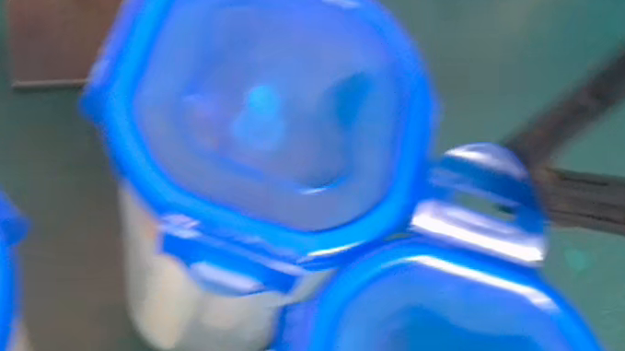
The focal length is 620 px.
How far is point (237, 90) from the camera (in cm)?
15.5
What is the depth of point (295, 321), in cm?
14.1
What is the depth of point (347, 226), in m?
0.145
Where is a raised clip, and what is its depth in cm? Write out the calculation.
Position in the image: (485, 190)
Opposite edges: (429, 180), (545, 216)
Size in the image = √((545 - 429)² + (216 - 180)²) = 121 px
Physical size ≈ 2.9 cm
Distance from the camera = focal length · physical size / size in the image = 620 · 2.9 / 121 = 14.9 cm
